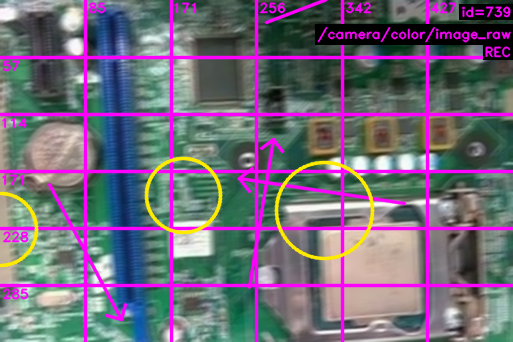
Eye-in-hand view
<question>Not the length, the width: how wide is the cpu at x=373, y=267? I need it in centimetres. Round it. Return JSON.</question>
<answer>{"estimate_cm": 3}</answer>
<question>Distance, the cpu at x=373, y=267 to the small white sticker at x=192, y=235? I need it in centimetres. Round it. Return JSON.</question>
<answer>{"estimate_cm": 6}</answer>
